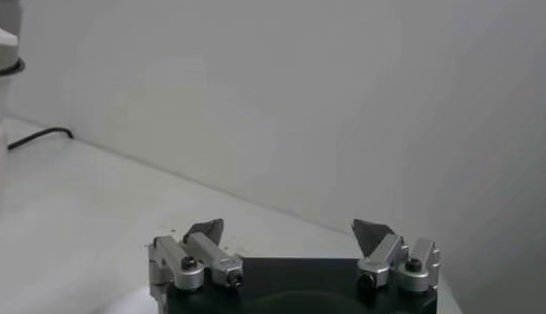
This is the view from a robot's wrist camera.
> Of the two, the surface at (347,199) and the surface at (17,291), which one is farther back?
surface at (347,199)
> Which has the larger depth value, the surface at (177,119) or the surface at (239,243)?
surface at (177,119)
> distance from camera to the surface at (164,201)? [cm] Number only.
47.2
> Distance of the surface at (476,90) from the lens? [cm] Number only.
46.2
> The surface at (141,143) is how far from the camera? [cm] Number only.
57.1
